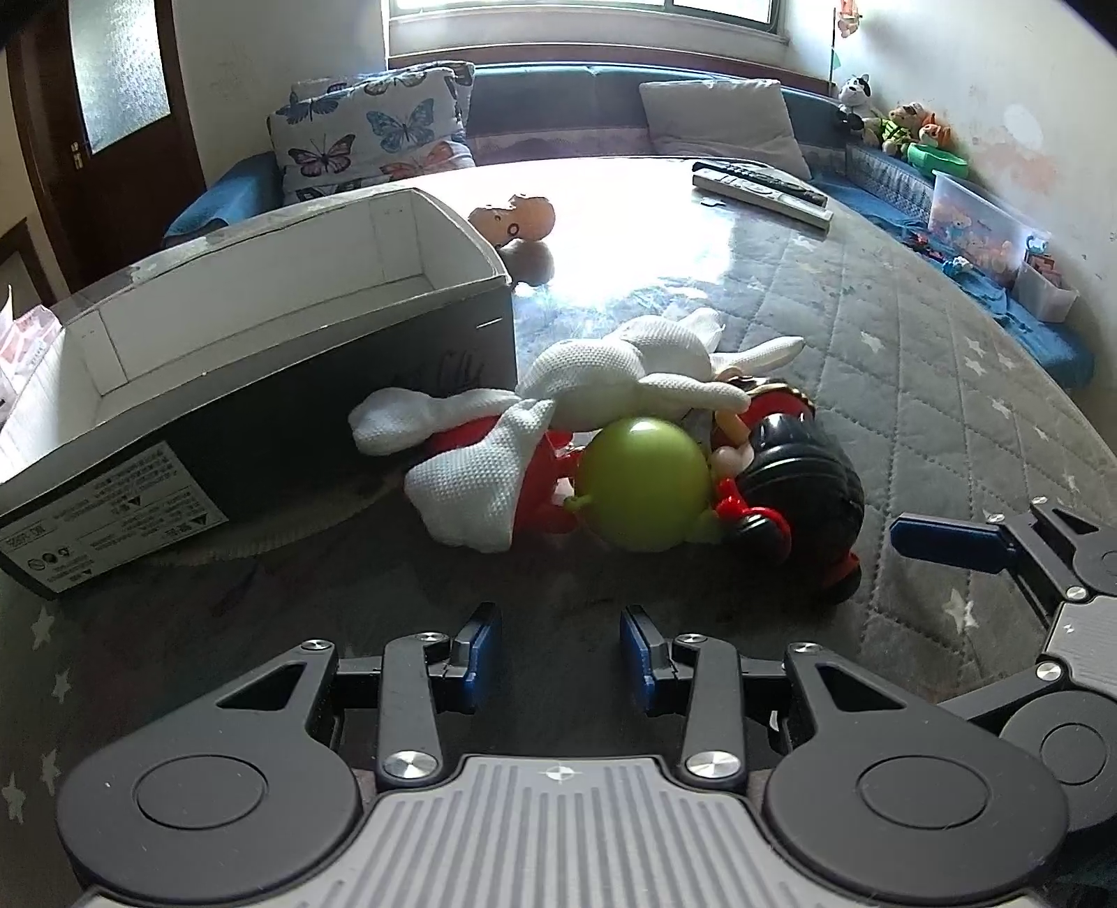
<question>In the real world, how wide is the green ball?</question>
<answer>46 mm</answer>
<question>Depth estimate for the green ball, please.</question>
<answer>169 mm</answer>
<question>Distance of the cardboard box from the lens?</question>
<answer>149 mm</answer>
